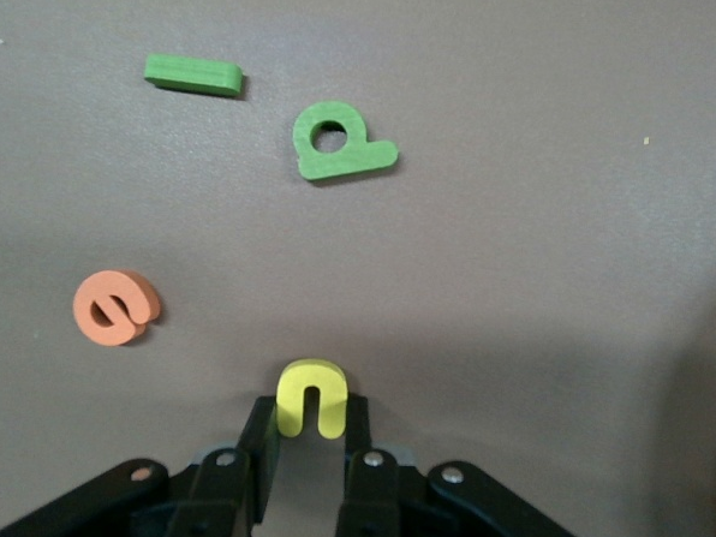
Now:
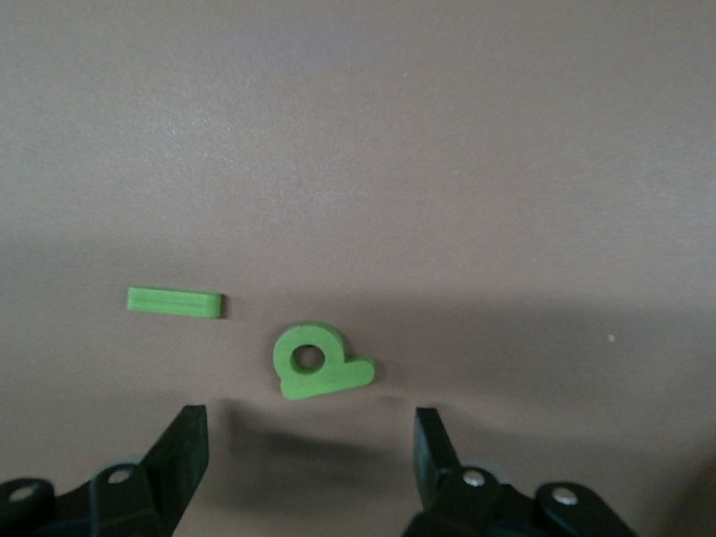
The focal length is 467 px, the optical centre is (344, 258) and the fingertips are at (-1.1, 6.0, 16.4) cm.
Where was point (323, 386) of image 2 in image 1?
[343, 166]
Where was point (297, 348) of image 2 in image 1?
[318, 124]
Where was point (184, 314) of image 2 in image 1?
[203, 84]
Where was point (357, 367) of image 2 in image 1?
[380, 146]
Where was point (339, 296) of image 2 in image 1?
[364, 79]
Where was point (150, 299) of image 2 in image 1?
[169, 66]
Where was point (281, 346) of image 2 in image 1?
[302, 121]
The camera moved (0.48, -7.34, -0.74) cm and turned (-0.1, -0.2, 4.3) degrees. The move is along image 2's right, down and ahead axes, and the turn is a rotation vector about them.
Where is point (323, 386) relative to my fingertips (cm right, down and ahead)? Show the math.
Same point in image 1: (343, 166)
Lens distortion: small
Corrected for the turn = (343, 166) rotated by (0.1, 0.2, -4.3) degrees = (338, 165)
Parallax in y = 165 - 386 = -221 px
Pixels from centre = 165 - 258 = -93 px
Depth = (focal length * move down - pixels from centre * move ahead) / parallax = (467 * (-7.34) - (-93) * (-0.74)) / (-221) = (-3427.78 - 68.82) / (-221) = -3496.6 / (-221) = 15.8 cm
Right of the camera = (x - centre x) * depth / focal length = (323 - 344) * 15.8 / 467 = -0.7 cm
Down from the camera = (y - centre y) * depth / focal length = (386 - 258) * 15.8 / 467 = 4.3 cm
Offset = (right, down, depth) - fingertips = (-0.7, 4.3, 15.8) - (-1.1, 6.0, 16.4) = (0.4, -1.7, -0.6) cm
Would closing now pinch that exact spot? maybe
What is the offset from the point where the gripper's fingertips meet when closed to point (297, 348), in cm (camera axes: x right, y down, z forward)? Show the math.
Same point in image 1: (318, 124)
Lens distortion: small
Corrected for the turn = (318, 124) rotated by (0.1, 0.2, -4.3) degrees = (310, 125)
Parallax in y = 125 - 348 = -223 px
Pixels from centre = 125 - 258 = -133 px
Depth = (focal length * move down - pixels from centre * move ahead) / parallax = (467 * (-7.34) - (-133) * (-0.74)) / (-223) = (-3427.78 - 98.42) / (-223) = -3526.2 / (-223) = 15.8 cm
Right of the camera = (x - centre x) * depth / focal length = (297 - 344) * 15.8 / 467 = -1.6 cm
Down from the camera = (y - centre y) * depth / focal length = (348 - 258) * 15.8 / 467 = 3.0 cm
Offset = (right, down, depth) - fingertips = (-1.6, 3.0, 15.8) - (-1.1, 6.0, 16.4) = (-0.5, -3.0, -0.6) cm
Would closing now pinch that exact spot? no
